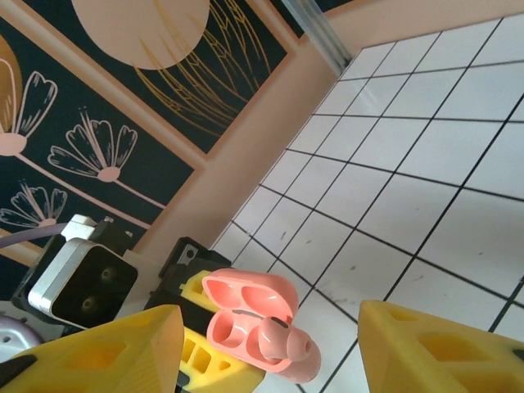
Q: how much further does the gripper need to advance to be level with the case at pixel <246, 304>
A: 4.6 centimeters
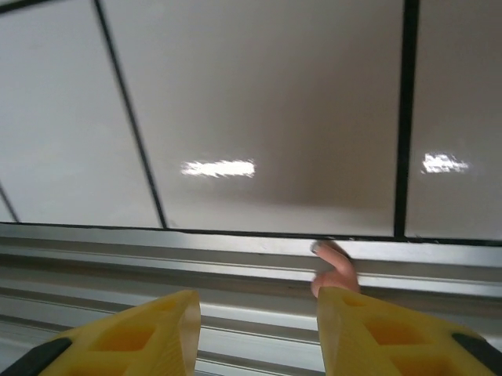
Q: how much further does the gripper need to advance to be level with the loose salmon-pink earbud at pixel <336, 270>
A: 4.0 centimeters
